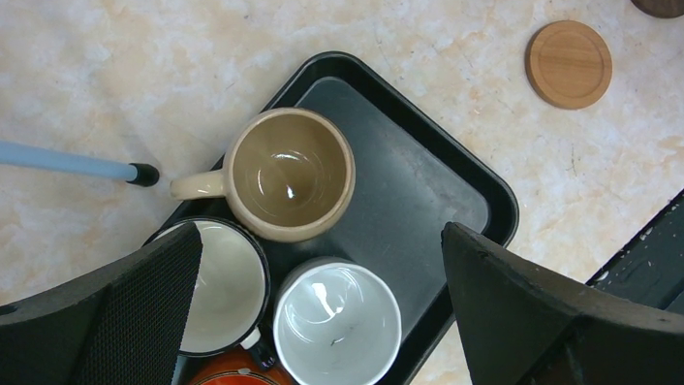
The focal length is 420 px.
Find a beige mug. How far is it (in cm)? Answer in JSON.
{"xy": [284, 179], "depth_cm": 34.7}
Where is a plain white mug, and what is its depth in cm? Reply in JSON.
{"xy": [338, 320], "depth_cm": 36.0}
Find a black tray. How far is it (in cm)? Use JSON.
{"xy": [426, 186], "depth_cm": 39.0}
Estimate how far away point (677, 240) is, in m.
0.409
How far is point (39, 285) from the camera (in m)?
0.345
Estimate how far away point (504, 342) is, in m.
0.098
